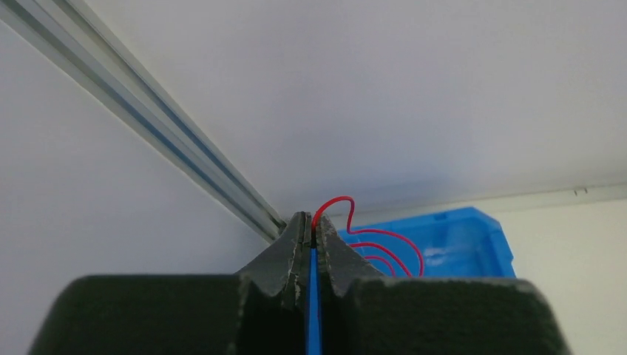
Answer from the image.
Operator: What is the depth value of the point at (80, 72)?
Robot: 22.1 centimeters
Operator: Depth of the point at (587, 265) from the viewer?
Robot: 36.0 centimeters
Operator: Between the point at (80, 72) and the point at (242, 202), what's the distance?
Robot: 21.3 centimeters
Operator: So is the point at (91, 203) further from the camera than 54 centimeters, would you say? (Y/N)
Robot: N
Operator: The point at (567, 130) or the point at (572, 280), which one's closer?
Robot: the point at (567, 130)
